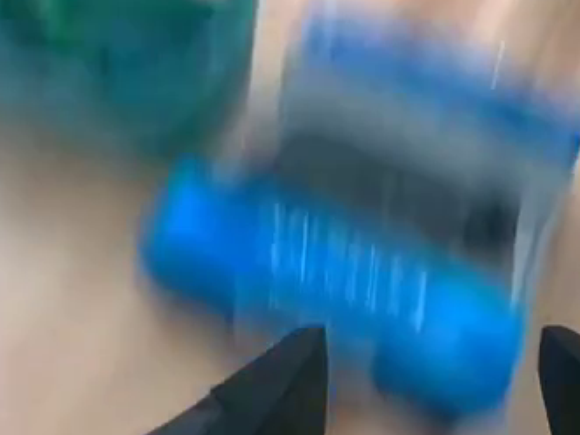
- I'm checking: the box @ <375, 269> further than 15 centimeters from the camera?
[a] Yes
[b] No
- [a] Yes
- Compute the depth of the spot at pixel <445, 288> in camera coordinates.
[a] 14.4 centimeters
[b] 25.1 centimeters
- [b] 25.1 centimeters
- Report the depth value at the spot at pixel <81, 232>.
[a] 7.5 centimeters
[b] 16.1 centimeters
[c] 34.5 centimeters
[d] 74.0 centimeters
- [c] 34.5 centimeters
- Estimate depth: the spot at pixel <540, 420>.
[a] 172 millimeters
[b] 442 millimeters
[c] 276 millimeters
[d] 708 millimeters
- [c] 276 millimeters
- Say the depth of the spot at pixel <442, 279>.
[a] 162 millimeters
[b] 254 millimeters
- [b] 254 millimeters
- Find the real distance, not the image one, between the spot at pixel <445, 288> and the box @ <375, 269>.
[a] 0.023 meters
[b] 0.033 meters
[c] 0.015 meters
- [b] 0.033 meters
